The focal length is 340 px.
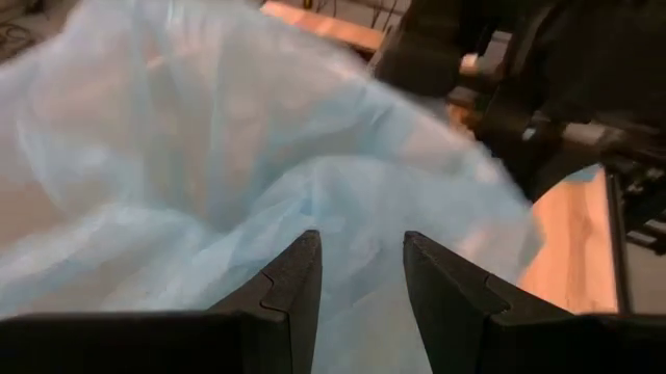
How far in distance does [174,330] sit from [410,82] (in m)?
0.157

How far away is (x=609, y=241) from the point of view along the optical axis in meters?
0.470

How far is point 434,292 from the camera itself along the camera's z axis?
80 mm

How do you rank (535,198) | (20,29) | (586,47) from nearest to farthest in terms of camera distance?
(586,47), (535,198), (20,29)

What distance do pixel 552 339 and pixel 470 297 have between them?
0.068 feet

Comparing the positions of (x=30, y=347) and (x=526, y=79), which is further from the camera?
(x=526, y=79)

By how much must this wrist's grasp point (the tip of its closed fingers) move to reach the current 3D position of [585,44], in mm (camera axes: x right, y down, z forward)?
(92, -79, 27)

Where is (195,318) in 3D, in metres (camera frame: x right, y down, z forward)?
(-0.014, 0.013, 0.034)

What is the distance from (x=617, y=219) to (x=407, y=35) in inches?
20.63

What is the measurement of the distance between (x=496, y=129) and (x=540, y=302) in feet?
0.437

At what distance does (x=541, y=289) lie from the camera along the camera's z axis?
419 mm

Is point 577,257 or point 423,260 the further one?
point 577,257

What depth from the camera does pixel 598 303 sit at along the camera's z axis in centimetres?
41.3

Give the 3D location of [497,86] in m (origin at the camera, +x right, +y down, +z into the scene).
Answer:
(0.085, -0.054, 0.176)

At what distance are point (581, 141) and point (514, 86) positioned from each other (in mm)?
45

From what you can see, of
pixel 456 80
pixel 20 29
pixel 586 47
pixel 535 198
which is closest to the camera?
pixel 586 47

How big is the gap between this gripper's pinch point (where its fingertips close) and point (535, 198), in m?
0.139

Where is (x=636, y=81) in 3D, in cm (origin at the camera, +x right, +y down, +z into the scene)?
(11.6, -4.2, 12.8)

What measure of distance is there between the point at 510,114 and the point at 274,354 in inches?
6.75

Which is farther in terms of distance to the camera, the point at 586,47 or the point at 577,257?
the point at 577,257

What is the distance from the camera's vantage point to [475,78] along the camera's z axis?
0.181m

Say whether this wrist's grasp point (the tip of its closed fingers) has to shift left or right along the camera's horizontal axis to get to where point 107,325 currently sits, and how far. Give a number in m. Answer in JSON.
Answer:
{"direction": "left", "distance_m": 0.033}

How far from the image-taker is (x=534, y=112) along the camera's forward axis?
0.173 metres

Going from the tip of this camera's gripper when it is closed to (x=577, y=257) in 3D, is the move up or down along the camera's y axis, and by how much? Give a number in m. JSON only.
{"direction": "down", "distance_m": 0.072}

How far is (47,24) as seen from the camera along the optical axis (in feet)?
6.834

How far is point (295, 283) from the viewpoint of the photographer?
0.228 ft

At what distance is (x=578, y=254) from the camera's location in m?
0.455
